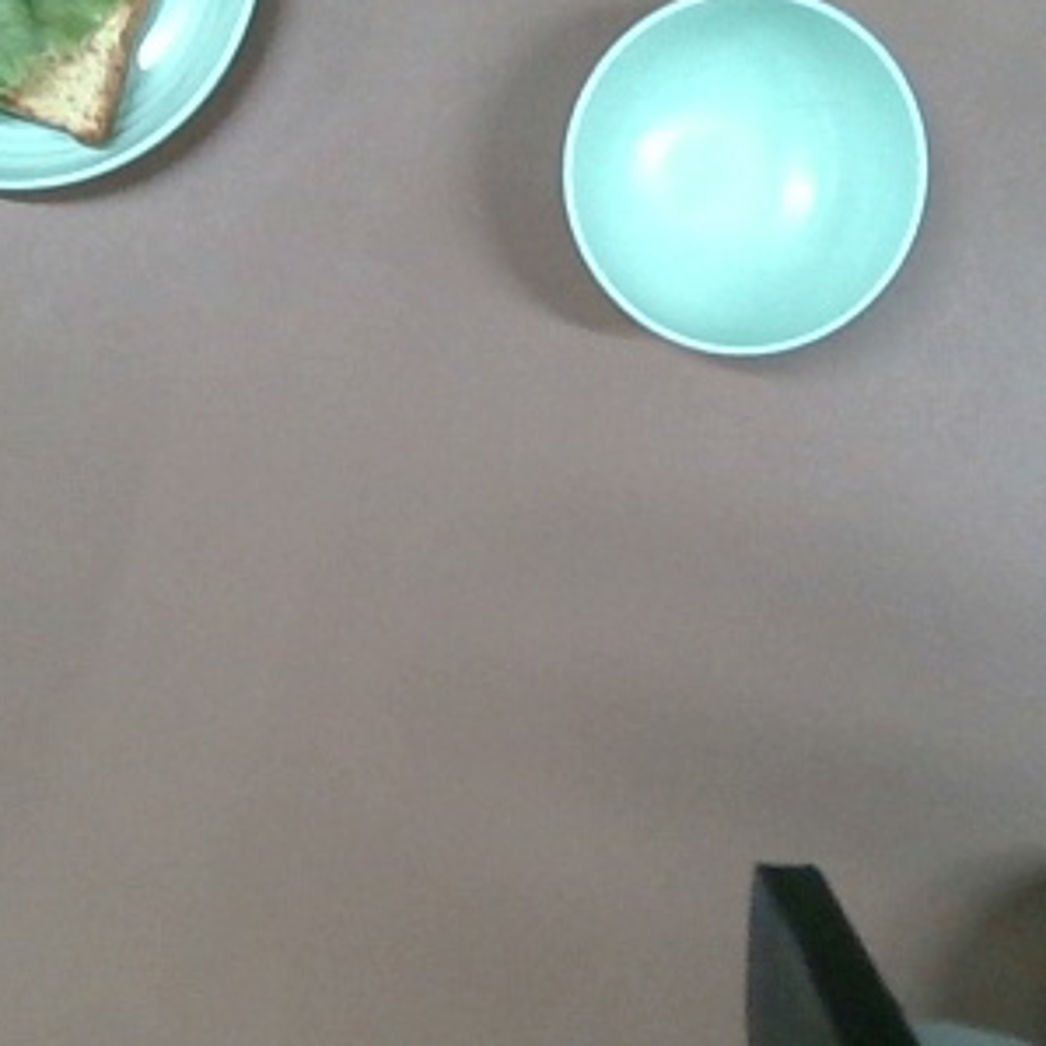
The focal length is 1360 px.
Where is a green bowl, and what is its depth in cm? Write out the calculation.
Location: (750, 131)
Opposite edges: (564, 171), (925, 171)
Size in the image = 925 - 564 = 361 px
Actual size ≈ 13.4 cm
Depth = focal length * actual size / size in the image = 1360 * 13.4 / 361 = 50.5 cm
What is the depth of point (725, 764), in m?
0.579
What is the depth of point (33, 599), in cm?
57.2
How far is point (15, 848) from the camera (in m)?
0.583
